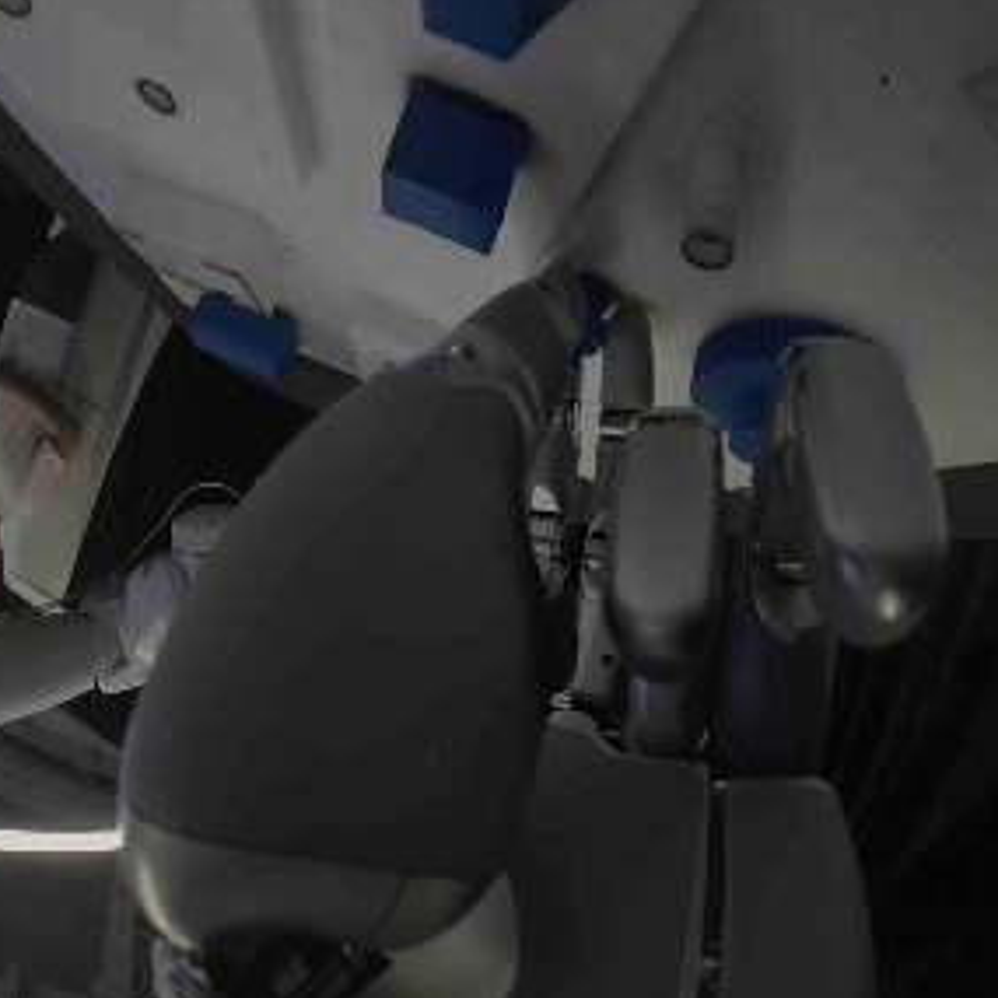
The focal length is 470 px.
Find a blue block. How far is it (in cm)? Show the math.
Location: (449, 169)
Edge pixels: (394, 146), (509, 188)
Apparent size = sqrt((509 - 394)^2 + (188 - 146)^2) = 122 px
True size ≈ 2.0 cm
Distance from the camera = focal length * true size / apparent size = 470 * 2.0 / 122 = 7.7 cm
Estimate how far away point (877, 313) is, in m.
0.081
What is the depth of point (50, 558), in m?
1.210
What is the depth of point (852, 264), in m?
0.075
